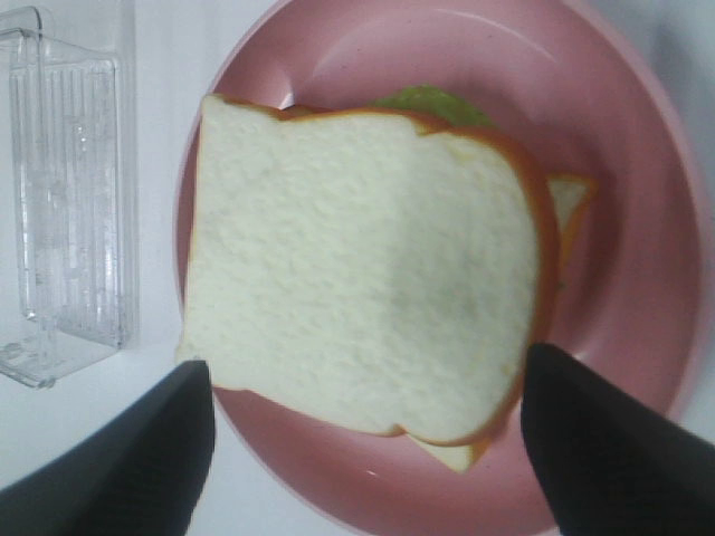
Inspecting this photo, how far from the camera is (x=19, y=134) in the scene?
37.9 centimetres

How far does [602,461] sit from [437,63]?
15.1 centimetres

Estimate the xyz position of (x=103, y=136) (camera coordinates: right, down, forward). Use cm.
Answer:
(-14.7, -6.4, 32.6)

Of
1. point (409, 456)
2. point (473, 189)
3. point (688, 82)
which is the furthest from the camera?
point (409, 456)

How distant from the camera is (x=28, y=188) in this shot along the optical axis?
37.9 cm

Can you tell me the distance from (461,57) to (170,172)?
0.572 ft

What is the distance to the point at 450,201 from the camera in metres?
0.150

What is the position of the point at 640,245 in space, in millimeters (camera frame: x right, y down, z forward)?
(85, -1, 168)

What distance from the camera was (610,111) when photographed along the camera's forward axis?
0.544 ft

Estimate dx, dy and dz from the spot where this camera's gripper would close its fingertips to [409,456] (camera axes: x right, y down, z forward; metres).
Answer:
(0.020, 0.051, 0.100)

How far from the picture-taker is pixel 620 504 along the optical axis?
8.1 cm

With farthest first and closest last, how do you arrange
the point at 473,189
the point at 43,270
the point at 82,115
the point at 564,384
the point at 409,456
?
the point at 82,115 > the point at 43,270 > the point at 409,456 > the point at 473,189 > the point at 564,384

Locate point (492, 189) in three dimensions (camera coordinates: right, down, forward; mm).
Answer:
(35, -15, 144)

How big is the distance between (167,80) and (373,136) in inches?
7.06

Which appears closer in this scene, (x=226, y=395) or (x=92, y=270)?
(x=226, y=395)

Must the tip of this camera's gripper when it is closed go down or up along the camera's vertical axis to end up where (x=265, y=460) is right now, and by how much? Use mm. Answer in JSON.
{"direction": "down", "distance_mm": 56}

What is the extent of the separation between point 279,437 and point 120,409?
0.164 meters

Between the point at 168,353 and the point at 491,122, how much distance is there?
0.230 meters

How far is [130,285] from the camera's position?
33.0 centimetres

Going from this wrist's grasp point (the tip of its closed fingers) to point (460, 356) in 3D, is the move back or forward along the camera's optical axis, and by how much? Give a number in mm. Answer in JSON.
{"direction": "forward", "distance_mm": 35}

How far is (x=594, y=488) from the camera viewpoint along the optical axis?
0.090 meters

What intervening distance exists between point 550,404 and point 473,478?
11.9 cm

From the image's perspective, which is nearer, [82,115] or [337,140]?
[337,140]

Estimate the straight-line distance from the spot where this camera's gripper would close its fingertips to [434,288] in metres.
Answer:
0.046

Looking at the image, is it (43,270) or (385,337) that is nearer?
(385,337)

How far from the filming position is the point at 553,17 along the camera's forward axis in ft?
0.539

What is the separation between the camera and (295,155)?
174mm
